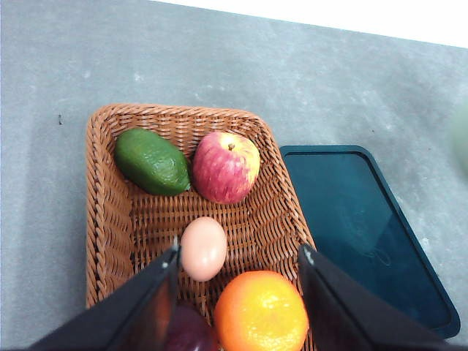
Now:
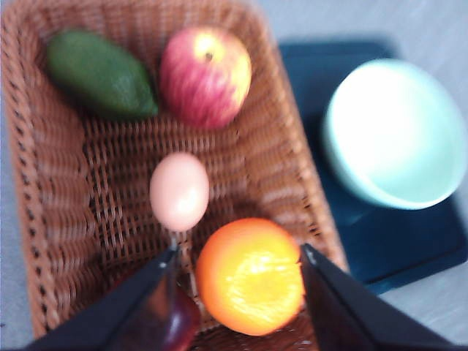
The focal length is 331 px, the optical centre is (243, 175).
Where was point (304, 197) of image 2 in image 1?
hidden
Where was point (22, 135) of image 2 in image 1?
[96, 193]
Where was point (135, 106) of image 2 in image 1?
[174, 181]
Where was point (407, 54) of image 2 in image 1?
[380, 160]
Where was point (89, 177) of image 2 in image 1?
[132, 236]
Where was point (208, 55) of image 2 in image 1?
[229, 146]
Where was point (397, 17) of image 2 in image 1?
[370, 134]
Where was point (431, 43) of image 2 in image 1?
[399, 153]
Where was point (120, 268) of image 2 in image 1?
hidden
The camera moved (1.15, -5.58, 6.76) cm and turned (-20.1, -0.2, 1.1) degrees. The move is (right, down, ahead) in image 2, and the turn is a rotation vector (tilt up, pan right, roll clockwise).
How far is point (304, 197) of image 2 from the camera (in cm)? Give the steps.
In image 1: hidden, so can't triangulate
Depth by eye ≈ 25.6 cm
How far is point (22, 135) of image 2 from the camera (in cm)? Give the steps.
In image 1: (96, 193)
Lens distortion: small
With the camera's turn undone = (96, 193) rotated by (20.1, 0.2, -1.1) degrees = (90, 77)
Parallax in x = 90 - 22 = 68 px
Pixels from centre = 90 - 243 = -153 px
Depth = (focal length · move right - pixels from centre · move ahead) / parallax = (331 · 1.15 - (-153) · 6.76) / 68 = (380.65 - (-1034.28)) / 68 = 1414.93 / 68 = 20.8 cm
